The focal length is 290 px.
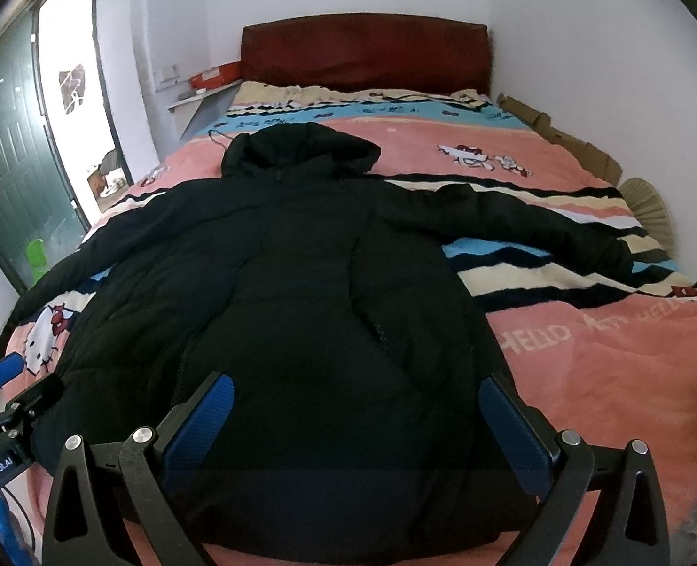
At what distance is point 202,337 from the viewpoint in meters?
0.231

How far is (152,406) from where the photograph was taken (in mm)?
178

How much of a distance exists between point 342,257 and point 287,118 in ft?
3.481

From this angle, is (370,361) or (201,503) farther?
(370,361)

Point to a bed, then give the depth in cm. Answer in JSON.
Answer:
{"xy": [585, 360], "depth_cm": 22.0}

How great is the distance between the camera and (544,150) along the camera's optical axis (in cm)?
74.9

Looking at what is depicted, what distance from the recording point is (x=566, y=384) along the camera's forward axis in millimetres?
203

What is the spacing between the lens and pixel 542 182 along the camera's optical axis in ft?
1.979

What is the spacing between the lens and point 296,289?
289mm

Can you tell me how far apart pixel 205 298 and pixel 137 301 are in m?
0.099

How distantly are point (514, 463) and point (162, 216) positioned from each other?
0.557 metres

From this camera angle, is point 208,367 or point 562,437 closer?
point 562,437

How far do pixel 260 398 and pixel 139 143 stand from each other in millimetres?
1611

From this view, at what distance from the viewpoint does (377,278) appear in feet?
0.984

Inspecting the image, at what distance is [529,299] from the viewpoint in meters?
0.289

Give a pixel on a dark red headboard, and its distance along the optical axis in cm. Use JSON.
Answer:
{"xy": [364, 50], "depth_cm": 124.4}

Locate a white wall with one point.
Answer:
(609, 55)

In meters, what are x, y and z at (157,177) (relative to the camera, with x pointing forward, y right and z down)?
(0.718, -0.598, -0.332)

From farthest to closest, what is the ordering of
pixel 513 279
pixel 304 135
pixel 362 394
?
pixel 304 135 > pixel 513 279 > pixel 362 394

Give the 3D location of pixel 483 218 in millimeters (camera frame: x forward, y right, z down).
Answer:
(377, 193, -93)
